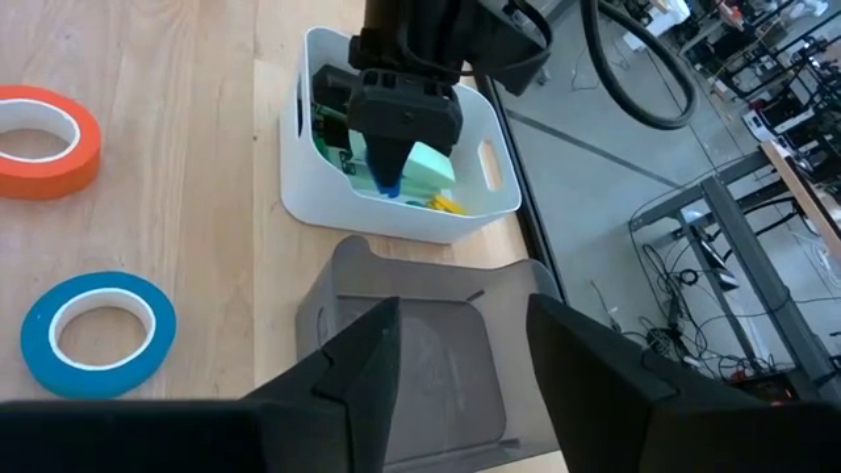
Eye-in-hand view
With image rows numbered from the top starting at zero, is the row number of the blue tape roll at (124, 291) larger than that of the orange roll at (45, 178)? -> yes
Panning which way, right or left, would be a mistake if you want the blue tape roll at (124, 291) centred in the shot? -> right
